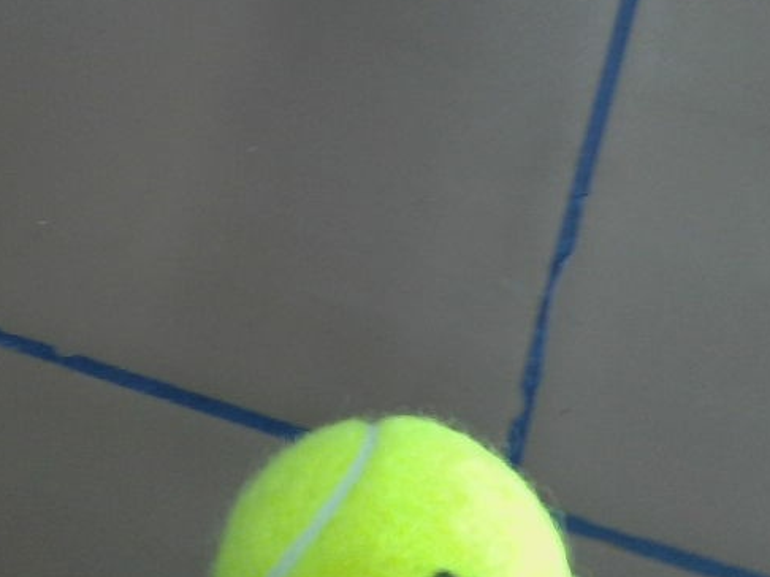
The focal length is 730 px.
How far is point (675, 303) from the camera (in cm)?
40.4
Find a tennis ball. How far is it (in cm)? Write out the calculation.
Location: (393, 514)
Edges: (232, 512), (547, 512)
Size in pixels = 547 − 232 = 315 px
Actual size ≈ 5.8 cm
Distance = focal length × actual size ÷ size in pixels = 730 × 5.8 ÷ 315 = 13.4 cm
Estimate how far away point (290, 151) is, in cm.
44.1
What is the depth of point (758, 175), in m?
0.409
